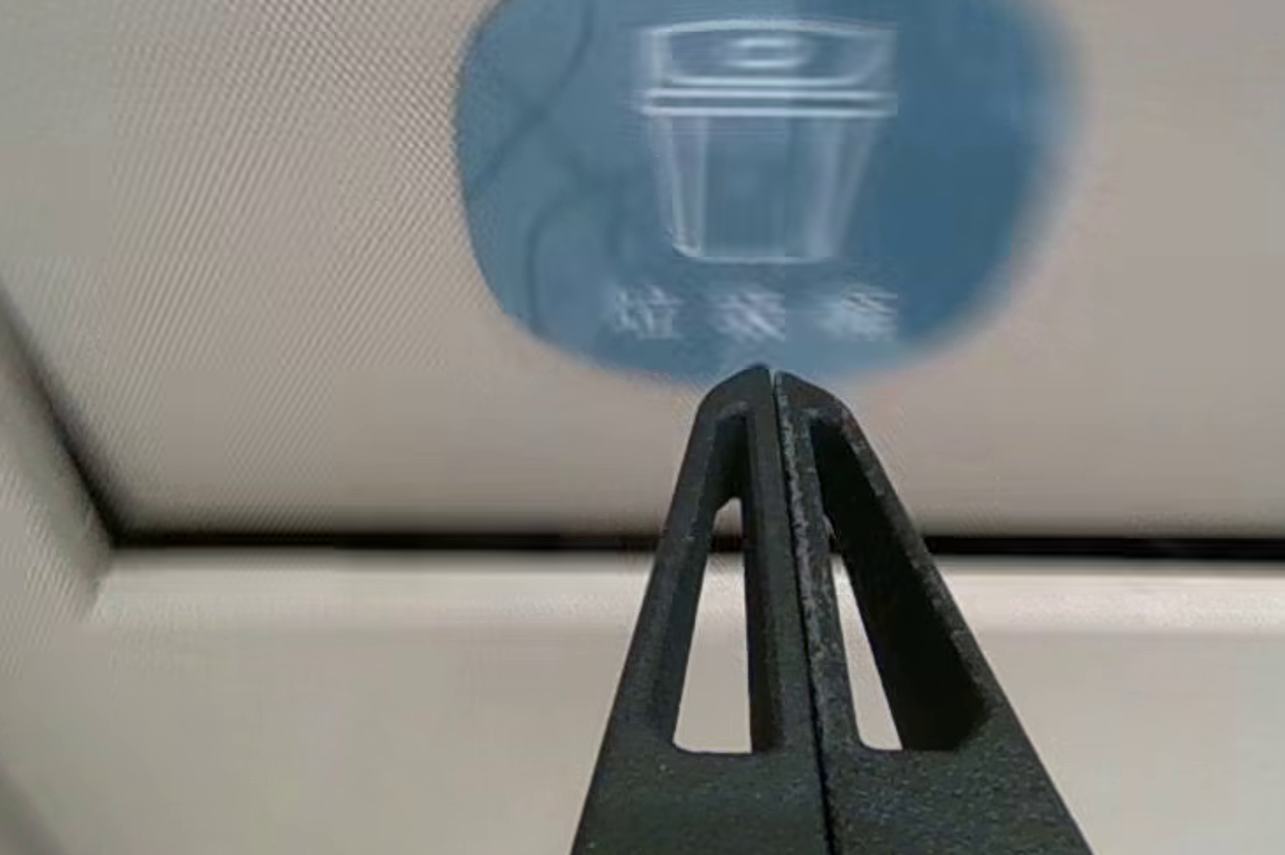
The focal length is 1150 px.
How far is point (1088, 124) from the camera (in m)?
0.19
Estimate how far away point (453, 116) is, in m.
0.18
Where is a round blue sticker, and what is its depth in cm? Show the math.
Location: (763, 116)
Edges: (459, 155), (1066, 137)
Size in the image = √((1066 − 459)² + (155 − 137)²) = 607 px
Real size ≈ 10.1 cm
Depth = focal length × real size ÷ size in the image = 1150 × 10.1 ÷ 607 = 19.1 cm
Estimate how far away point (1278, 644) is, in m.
0.28
